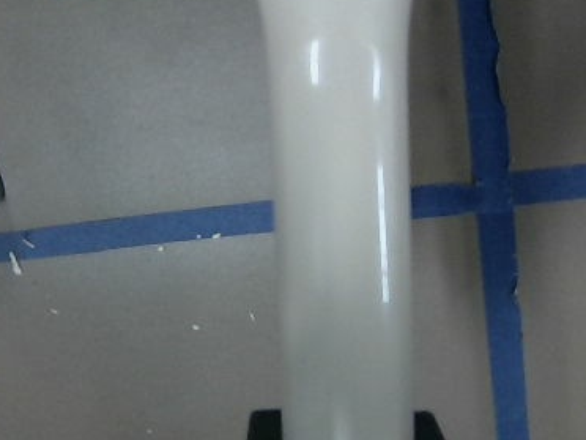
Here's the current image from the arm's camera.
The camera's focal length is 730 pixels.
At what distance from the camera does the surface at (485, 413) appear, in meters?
0.228 meters, roughly.
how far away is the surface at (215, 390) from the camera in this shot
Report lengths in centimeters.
24.0 centimeters.
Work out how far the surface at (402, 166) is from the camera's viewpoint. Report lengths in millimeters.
I'd estimate 113 millimeters.
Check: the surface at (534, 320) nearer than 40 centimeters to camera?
Yes.
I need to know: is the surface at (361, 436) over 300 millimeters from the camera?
No.
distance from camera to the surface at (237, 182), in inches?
8.2 inches or so.
